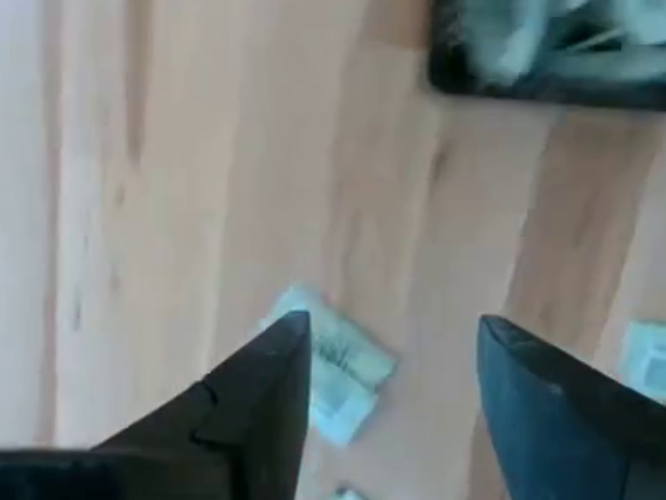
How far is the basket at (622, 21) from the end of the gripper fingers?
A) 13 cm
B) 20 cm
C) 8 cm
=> A
